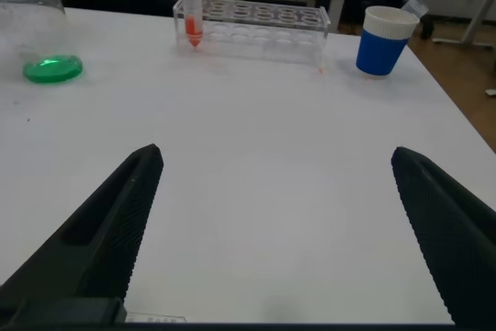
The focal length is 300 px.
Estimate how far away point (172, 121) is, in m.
0.361
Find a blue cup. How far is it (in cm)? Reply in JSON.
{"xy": [390, 23], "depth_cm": 41.5}
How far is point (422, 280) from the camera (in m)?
0.238
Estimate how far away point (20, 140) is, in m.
0.315
